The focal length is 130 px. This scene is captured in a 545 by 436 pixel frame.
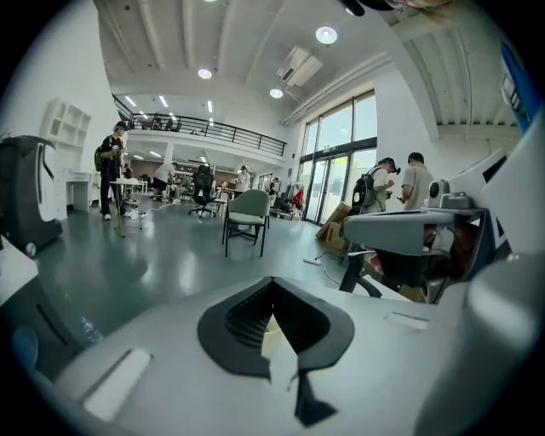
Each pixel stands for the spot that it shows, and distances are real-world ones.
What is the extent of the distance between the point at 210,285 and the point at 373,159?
3.962 m

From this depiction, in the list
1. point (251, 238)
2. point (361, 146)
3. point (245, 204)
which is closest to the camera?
point (245, 204)

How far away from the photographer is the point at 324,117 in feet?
13.369

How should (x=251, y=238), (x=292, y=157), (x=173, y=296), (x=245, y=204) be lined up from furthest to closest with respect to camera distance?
1. (x=292, y=157)
2. (x=251, y=238)
3. (x=245, y=204)
4. (x=173, y=296)

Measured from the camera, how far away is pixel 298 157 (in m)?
5.253

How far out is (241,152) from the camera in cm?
520.4

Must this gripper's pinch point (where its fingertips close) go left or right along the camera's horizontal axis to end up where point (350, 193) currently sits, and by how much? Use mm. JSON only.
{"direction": "right", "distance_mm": 2131}

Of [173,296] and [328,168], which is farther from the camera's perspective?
[328,168]

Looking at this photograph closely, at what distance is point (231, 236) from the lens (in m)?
1.920

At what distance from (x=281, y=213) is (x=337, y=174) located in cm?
233.7

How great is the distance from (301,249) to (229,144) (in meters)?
5.073

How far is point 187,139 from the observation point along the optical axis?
417.0 centimetres

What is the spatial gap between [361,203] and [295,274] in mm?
1119

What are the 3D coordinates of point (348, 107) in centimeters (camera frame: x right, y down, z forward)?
(250.3, -349.8, 310.2)

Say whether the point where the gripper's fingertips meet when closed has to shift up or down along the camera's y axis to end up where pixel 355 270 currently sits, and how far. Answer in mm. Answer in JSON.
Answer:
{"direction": "down", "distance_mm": 91}

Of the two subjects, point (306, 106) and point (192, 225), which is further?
point (306, 106)

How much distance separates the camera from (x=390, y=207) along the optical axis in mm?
1918

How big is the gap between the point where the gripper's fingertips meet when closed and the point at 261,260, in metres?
1.458

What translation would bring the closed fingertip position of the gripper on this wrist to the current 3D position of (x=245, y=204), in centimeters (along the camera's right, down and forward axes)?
(-27.4, -15.1, 116.4)

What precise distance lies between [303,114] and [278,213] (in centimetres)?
451.7

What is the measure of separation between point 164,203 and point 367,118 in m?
6.532

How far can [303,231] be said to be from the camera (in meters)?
3.206

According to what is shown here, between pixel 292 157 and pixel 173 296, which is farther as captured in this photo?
pixel 292 157

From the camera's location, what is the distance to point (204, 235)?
1.815m

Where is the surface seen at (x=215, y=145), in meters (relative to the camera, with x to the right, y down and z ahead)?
(-2.356, -2.869, 4.685)

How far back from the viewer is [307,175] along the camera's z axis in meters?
4.859

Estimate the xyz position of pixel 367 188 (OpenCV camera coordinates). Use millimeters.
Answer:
(1076, -293, 1244)
